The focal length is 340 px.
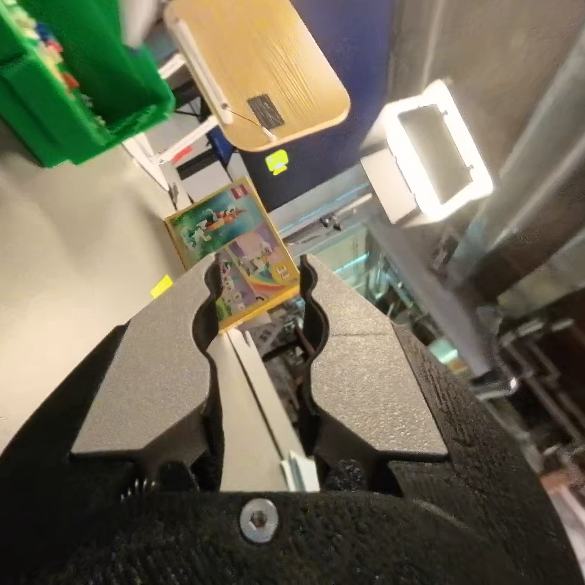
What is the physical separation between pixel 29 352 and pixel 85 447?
0.123m

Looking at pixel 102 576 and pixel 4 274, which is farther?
pixel 4 274

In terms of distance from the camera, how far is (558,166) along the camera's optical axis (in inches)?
96.01

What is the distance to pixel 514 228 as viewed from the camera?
3178 millimetres

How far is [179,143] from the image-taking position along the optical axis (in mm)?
578

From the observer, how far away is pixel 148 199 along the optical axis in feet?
1.548

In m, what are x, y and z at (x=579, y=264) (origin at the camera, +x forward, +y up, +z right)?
(2.803, 0.226, 2.169)

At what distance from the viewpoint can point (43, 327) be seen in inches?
6.47

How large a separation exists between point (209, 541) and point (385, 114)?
2.329 ft

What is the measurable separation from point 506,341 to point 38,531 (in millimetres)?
5137

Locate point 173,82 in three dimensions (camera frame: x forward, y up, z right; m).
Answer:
(1.997, 1.308, -0.753)

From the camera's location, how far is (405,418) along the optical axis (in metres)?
0.072

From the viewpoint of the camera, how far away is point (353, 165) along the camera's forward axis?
8.164ft

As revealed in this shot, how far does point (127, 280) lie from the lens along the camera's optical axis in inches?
11.08

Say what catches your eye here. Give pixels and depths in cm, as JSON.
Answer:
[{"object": "colourful toy box", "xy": [230, 246], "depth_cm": 47.6}, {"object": "wooden side table", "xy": [259, 60], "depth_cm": 58.4}]

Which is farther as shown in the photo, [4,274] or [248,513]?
[4,274]

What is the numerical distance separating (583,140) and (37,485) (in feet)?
9.676
